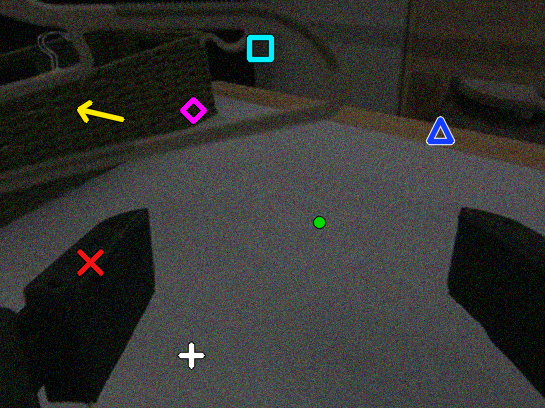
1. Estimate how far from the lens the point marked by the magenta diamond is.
about 54.2cm
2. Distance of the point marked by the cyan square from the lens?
about 166.2cm
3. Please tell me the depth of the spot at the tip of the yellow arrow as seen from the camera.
about 41.9cm
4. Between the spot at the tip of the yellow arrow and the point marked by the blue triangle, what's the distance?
about 45.7cm
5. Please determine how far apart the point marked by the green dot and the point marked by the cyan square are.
about 149.9cm
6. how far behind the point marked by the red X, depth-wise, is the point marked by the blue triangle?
about 43.4cm
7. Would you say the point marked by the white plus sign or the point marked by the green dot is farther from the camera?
the point marked by the green dot
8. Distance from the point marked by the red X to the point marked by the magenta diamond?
about 50.1cm
